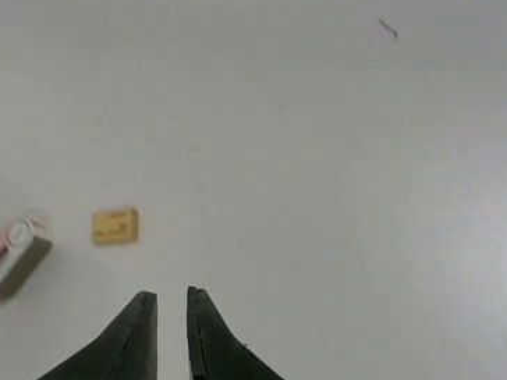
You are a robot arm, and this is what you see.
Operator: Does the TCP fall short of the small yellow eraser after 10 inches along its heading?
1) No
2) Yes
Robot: 1
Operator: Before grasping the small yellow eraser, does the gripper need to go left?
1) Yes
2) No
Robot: 1
